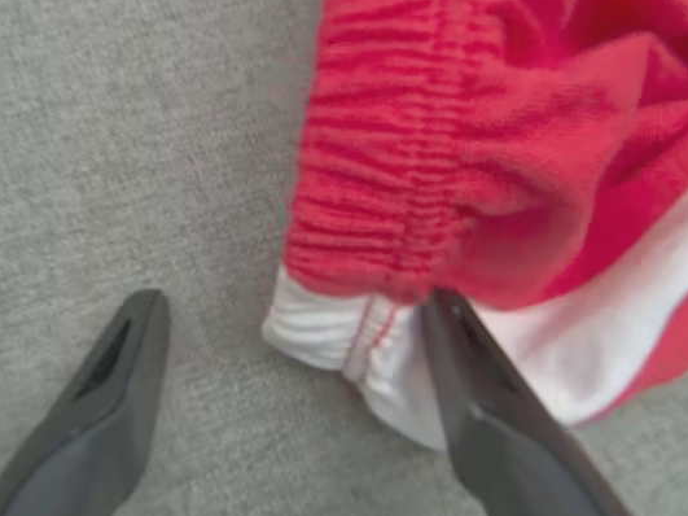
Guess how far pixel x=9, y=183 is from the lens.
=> Around 10.2 centimeters
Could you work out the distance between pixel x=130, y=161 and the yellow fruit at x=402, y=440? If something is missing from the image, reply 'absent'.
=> absent
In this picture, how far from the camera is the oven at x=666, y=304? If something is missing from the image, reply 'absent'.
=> absent
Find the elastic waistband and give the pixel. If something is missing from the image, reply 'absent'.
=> x=389, y=92
